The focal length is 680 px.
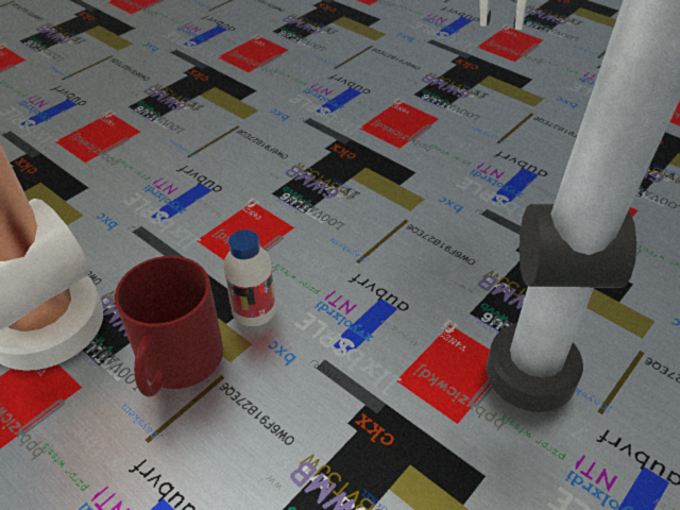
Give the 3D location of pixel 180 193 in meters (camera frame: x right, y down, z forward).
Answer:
(-0.209, -0.080, 0.891)

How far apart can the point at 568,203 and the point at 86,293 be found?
19.60 inches

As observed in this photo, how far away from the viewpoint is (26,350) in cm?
67.6

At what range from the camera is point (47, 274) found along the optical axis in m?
0.650

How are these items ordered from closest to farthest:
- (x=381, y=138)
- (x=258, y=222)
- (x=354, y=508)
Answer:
(x=354, y=508), (x=258, y=222), (x=381, y=138)

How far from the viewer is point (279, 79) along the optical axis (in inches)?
42.70

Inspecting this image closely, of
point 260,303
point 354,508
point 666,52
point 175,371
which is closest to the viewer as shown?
point 666,52

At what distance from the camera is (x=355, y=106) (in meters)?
1.029

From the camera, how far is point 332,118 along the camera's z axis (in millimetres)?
1008

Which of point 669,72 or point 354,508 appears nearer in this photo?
point 669,72

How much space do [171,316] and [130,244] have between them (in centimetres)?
14.3

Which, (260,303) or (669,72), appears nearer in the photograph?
(669,72)

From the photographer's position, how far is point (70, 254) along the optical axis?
2.168ft

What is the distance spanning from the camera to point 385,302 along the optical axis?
2.495 feet

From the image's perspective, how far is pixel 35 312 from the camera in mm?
677

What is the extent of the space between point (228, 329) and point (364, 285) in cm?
16.1

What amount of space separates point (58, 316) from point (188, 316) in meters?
0.172

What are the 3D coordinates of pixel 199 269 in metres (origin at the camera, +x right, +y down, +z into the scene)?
(-0.137, 0.014, 0.662)

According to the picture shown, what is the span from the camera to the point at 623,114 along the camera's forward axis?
1.397 ft

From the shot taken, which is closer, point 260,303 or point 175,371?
point 175,371

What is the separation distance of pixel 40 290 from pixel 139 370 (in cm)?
13.4

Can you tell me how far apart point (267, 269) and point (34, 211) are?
0.230 m

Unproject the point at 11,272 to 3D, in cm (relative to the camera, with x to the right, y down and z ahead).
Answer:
(-30.2, 1.6, 62.7)
